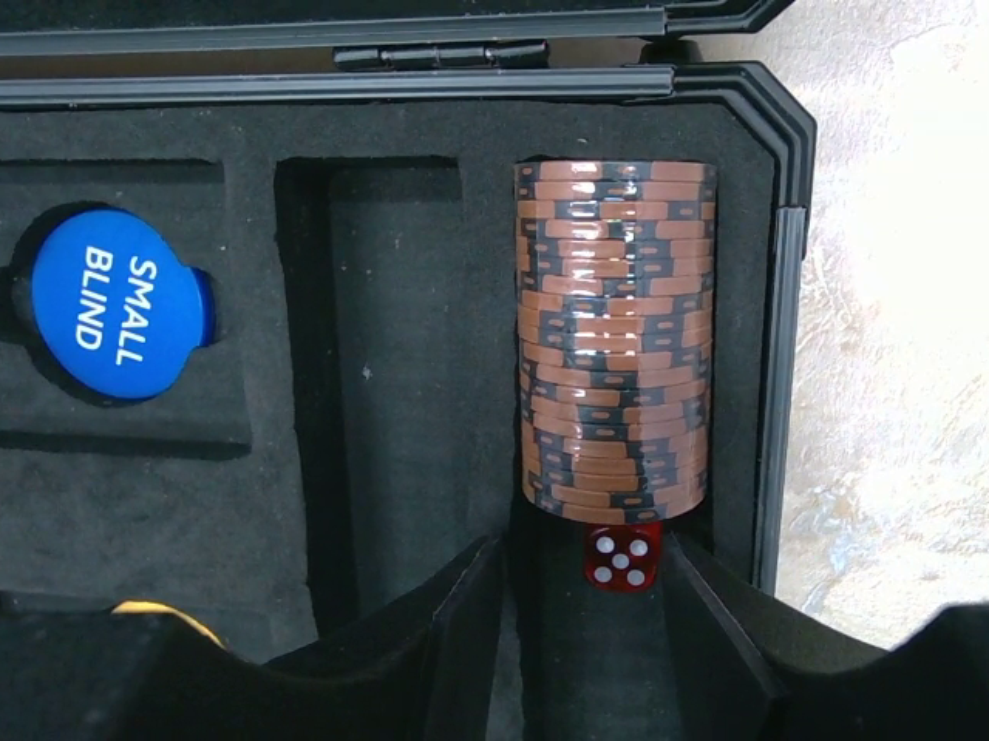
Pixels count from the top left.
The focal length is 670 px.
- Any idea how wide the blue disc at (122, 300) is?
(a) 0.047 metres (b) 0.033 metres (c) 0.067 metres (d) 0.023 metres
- (a)
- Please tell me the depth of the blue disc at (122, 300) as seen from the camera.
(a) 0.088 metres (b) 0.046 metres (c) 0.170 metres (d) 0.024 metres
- (c)
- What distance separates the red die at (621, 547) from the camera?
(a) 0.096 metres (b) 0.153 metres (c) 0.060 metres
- (b)
